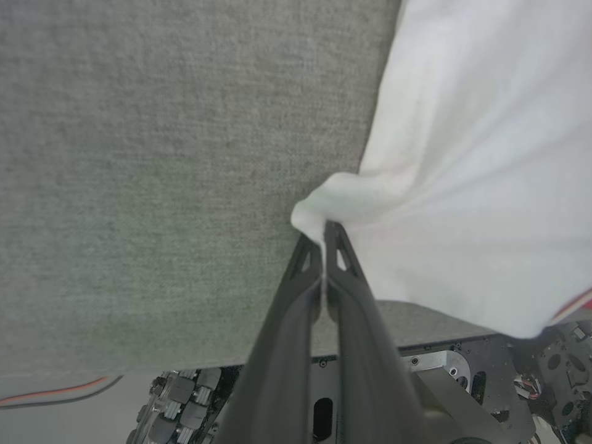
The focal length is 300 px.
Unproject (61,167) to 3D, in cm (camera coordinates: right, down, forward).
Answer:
(-6.2, -1.5, 8.1)

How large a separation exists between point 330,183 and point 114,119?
0.06 m

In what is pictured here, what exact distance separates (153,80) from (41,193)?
0.145 feet

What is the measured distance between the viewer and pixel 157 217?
91 mm

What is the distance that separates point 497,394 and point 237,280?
17.86 inches

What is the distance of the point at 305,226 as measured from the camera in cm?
9.6

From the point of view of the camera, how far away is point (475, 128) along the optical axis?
0.09 m

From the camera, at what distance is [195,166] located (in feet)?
0.28

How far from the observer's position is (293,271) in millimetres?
83

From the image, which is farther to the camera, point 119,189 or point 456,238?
point 456,238

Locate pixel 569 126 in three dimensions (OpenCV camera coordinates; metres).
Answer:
(0.098, -0.034, 0.098)

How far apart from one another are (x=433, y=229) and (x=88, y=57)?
11.3 centimetres

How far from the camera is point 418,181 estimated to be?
94 millimetres

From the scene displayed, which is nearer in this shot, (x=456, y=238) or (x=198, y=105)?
(x=198, y=105)

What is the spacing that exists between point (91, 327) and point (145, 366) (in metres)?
0.03

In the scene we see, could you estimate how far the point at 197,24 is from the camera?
7.3cm

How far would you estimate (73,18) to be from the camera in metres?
0.07

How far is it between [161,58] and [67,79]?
2.3 centimetres

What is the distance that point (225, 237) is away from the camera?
0.10 meters

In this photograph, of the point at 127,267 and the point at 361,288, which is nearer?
the point at 361,288

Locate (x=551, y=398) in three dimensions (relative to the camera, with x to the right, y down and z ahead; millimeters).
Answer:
(350, 243, 385)
